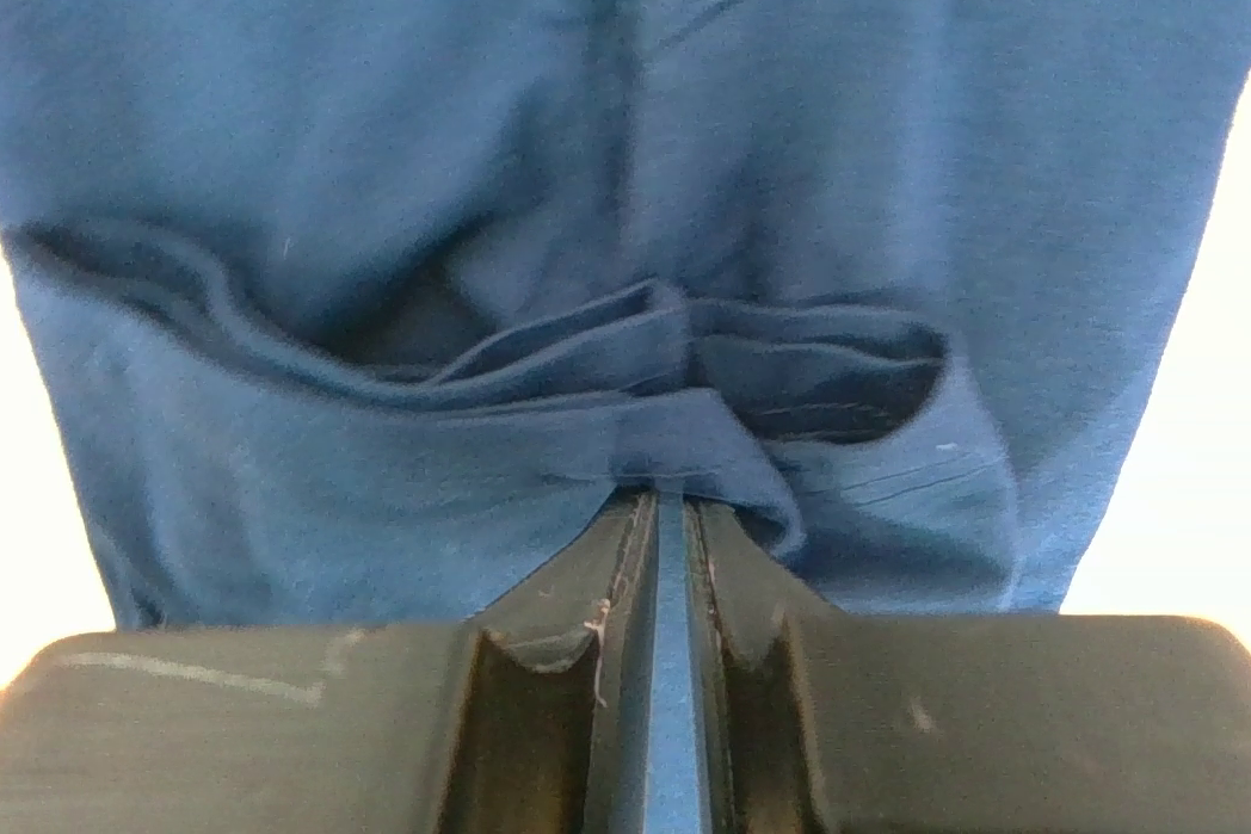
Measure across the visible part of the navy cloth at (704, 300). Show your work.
True size ≈ 19.6 cm
Endpoints: (19, 300), (1178, 300)
Size in pixels = 1178 - 19 = 1159 px
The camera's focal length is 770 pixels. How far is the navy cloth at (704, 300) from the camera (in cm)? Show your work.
Distance from the camera = focal length * true size / size in pixels = 770 * 19.6 / 1159 = 13.0 cm
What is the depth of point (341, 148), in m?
0.12
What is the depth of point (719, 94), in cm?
12.0
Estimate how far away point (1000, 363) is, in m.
0.14
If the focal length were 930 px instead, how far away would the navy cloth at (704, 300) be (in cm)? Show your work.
Distance from the camera = focal length * true size / size in pixels = 930 * 19.6 / 1159 = 15.7 cm
